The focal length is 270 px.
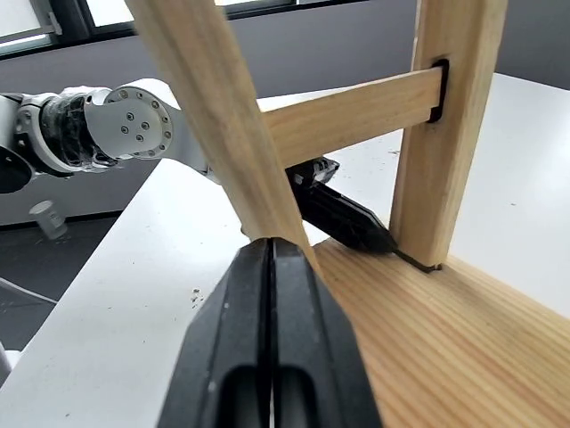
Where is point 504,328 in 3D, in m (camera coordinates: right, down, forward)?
(0.130, 0.057, 0.154)

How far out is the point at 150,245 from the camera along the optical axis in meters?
0.28

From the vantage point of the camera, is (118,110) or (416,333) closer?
(416,333)

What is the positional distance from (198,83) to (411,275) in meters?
0.17

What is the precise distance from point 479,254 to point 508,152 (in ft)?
0.73

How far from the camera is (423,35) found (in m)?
0.14

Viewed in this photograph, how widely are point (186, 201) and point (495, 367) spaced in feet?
1.08

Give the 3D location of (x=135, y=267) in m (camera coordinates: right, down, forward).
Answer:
(-0.133, 0.036, 0.255)

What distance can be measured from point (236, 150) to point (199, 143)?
1.6cm

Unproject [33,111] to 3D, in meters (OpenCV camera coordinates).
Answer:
(-0.207, -0.101, 0.227)

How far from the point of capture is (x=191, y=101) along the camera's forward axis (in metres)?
0.09

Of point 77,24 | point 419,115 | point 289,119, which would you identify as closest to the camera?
point 289,119

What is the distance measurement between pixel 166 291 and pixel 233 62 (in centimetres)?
19.0

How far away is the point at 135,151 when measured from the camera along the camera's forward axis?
0.23 metres

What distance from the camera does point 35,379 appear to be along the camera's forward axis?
0.17 metres

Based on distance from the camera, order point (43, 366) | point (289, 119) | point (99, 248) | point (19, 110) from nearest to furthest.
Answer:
1. point (289, 119)
2. point (43, 366)
3. point (19, 110)
4. point (99, 248)

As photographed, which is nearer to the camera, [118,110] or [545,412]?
[545,412]

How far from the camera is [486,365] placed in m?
0.14

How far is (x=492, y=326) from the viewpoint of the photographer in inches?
6.12

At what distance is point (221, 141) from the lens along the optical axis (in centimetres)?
9.2

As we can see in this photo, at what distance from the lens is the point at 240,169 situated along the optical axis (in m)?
0.10

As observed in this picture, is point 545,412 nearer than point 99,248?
Yes

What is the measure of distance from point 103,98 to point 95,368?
0.20m
